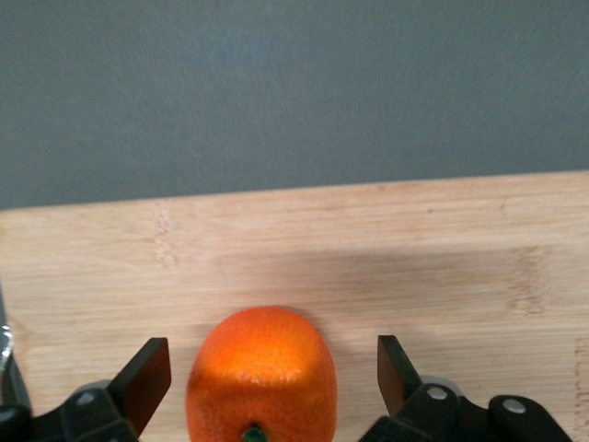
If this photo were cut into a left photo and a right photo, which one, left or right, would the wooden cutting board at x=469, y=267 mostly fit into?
Right
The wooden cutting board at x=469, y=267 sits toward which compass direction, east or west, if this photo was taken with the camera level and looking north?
East
